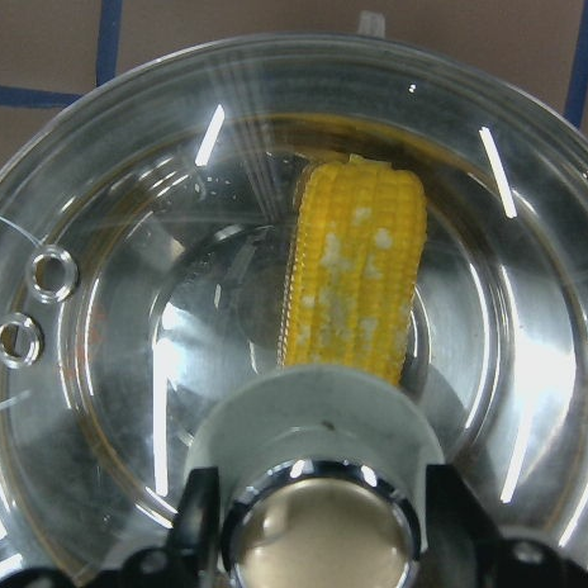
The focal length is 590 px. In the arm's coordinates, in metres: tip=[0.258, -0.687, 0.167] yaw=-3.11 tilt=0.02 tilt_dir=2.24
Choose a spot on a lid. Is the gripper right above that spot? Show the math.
Lid: pixel (107, 297)
Where the gripper would land: (322, 500)
Error right in the image ≈ -0.084 m
Error up in the image ≈ 0.044 m
Image right, in the arm's axes = (cos(yaw), sin(yaw)) = (cos(-3.11), sin(-3.11)) = (-1.000, -0.032)
Image up, in the arm's axes = (-sin(yaw), cos(yaw)) = (0.032, -1.000)
Move = error right × image right + error up × image up = -0.084 × (-1.000, -0.032) + 0.044 × (0.032, -1.000) = (0.085, -0.041) m
Target = tip + move = (0.258, -0.687) + (0.085, -0.041) = (0.343, -0.728) m
Length of the move = √(0.085² + (-0.041)²) = 0.094 m
Lined up (within 0.02 m)? 0.094 ≥ 0.02, so no
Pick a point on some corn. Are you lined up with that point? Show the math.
Corn: pixel (360, 236)
Where the gripper would land: (322, 500)
Error right in the image ≈ 0.020 m
Error up in the image ≈ 0.069 m
Image right, in the arm's axes = (cos(yaw), sin(yaw)) = (cos(-3.11), sin(-3.11)) = (-1.000, -0.032)
Image up, in the arm's axes = (-sin(yaw), cos(yaw)) = (0.032, -1.000)
Move = error right × image right + error up × image up = 0.020 × (-1.000, -0.032) + 0.069 × (0.032, -1.000) = (-0.018, -0.070) m
Target = tip + move = (0.258, -0.687) + (-0.018, -0.070) = (0.240, -0.757) m
Length of the move = √((-0.018)² + (-0.070)²) = 0.072 m
Lined up (within 0.02 m)? 0.072 ≥ 0.02, so no
